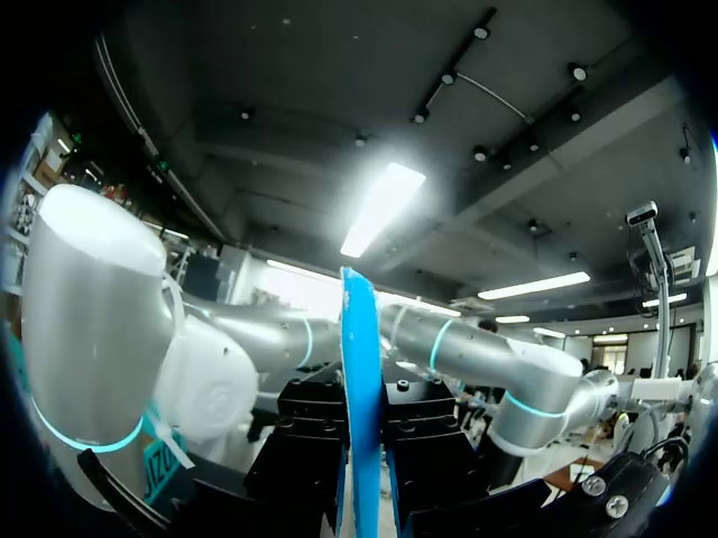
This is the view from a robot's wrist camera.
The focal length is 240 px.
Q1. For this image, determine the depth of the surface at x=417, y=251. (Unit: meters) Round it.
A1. 3.54 m

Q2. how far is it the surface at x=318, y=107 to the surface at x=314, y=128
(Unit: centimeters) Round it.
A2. 31 cm

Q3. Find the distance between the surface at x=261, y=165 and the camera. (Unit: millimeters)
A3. 2810 mm

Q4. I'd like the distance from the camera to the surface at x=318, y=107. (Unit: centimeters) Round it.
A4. 184 cm

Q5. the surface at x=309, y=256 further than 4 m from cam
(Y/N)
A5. Y

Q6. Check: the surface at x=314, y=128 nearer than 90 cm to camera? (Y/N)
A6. N

